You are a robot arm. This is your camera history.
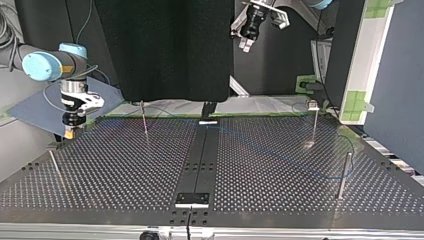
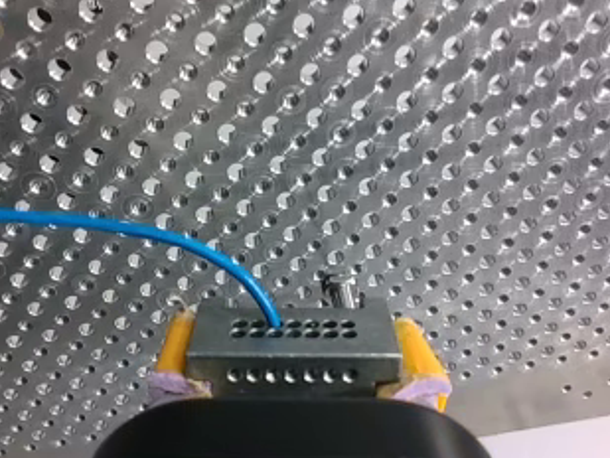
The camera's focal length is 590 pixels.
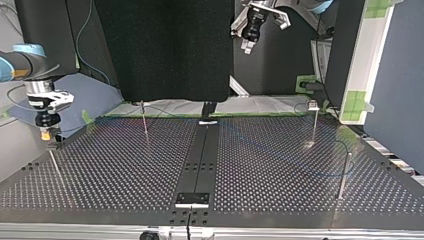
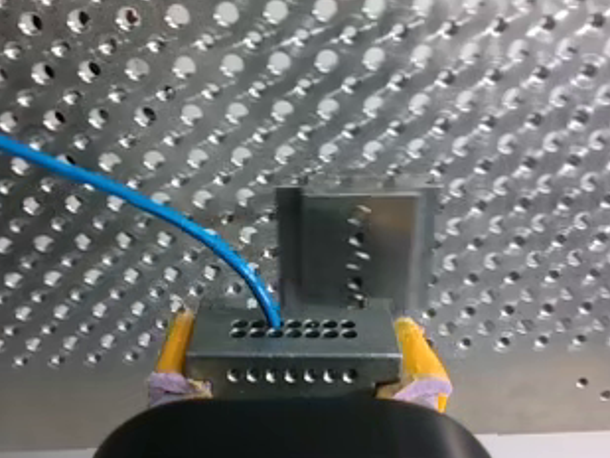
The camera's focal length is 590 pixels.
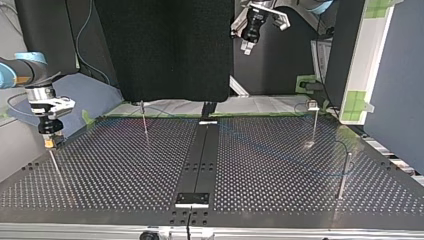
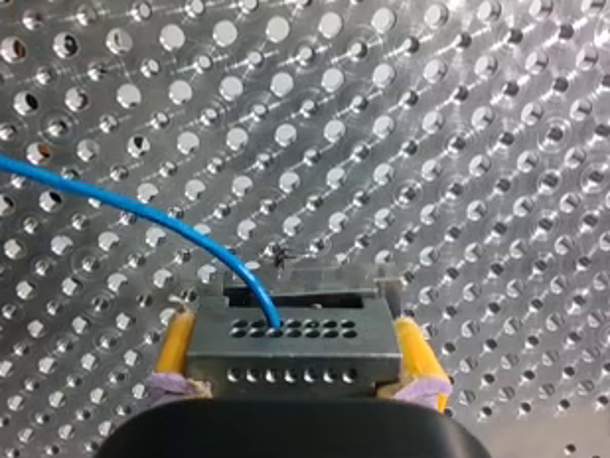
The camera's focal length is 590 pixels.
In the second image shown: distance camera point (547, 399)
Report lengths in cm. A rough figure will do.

40

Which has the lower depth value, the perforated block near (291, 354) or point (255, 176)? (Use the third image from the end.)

perforated block near (291, 354)

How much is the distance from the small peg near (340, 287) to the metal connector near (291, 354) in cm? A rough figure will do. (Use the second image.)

20

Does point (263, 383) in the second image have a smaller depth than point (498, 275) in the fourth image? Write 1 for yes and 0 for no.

1

